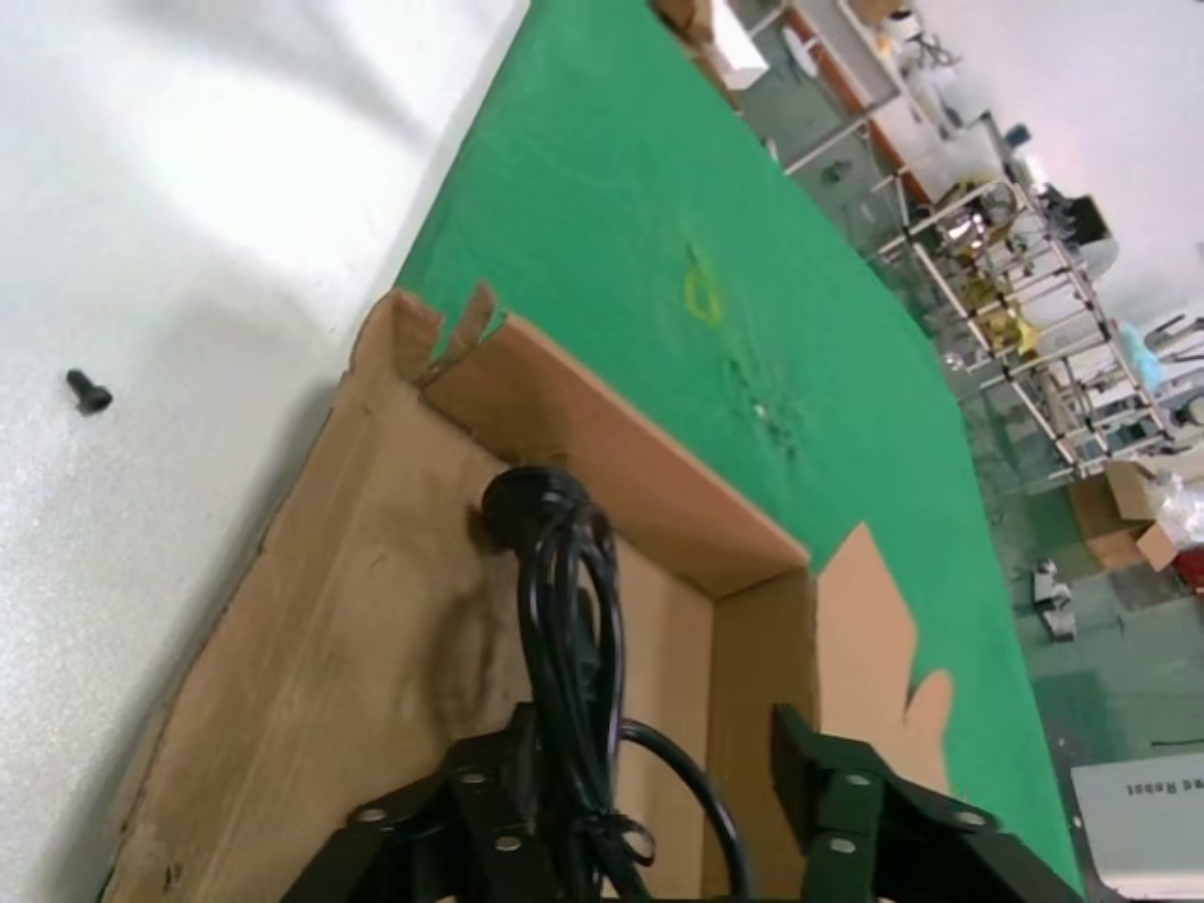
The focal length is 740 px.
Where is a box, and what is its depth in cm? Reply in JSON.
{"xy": [1114, 512], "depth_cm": 466.3}
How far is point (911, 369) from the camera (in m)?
0.725
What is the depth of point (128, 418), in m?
0.202
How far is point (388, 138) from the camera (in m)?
0.326
